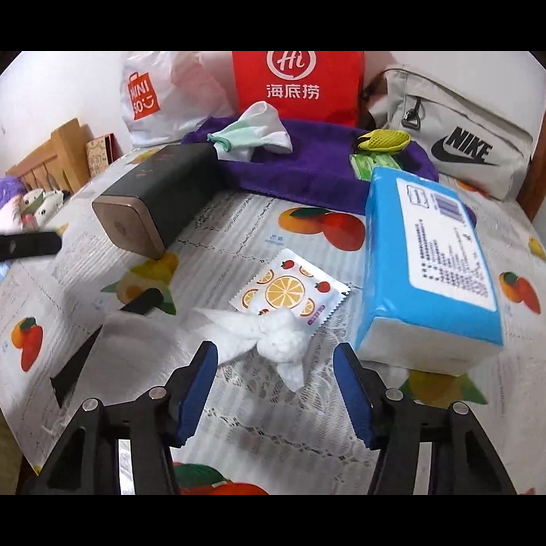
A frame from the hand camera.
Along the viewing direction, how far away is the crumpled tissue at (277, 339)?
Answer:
5.0 inches
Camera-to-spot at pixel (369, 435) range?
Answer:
2.3 inches
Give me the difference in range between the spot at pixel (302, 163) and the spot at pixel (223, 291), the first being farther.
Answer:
4.9 inches
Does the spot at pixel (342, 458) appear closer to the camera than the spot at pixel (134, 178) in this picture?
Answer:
yes
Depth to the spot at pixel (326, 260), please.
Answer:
7.7 inches
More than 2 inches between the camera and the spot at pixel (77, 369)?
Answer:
yes
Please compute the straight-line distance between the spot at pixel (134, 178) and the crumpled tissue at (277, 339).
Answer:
7.6 inches
